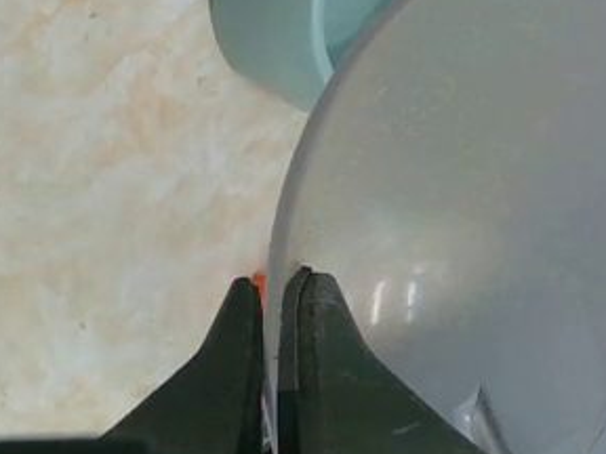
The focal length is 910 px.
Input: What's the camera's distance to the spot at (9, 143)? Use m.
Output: Somewhere near 0.373 m.
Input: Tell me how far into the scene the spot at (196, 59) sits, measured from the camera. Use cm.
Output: Roughly 43.1 cm.
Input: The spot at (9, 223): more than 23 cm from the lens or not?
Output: yes
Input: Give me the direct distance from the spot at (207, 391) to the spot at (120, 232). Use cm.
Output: Straight line: 35.3 cm.
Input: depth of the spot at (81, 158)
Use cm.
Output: 40.4 cm from the camera.
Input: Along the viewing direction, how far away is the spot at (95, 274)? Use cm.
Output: Maybe 43.9 cm.
